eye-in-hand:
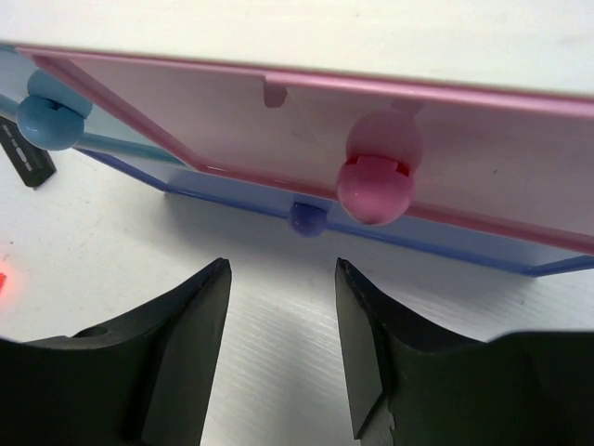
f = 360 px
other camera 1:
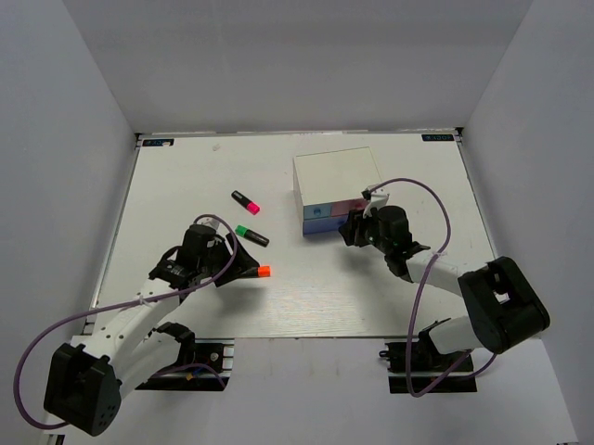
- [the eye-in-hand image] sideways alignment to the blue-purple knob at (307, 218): Right 0.01 metres
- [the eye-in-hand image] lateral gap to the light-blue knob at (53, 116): Left 0.07 metres
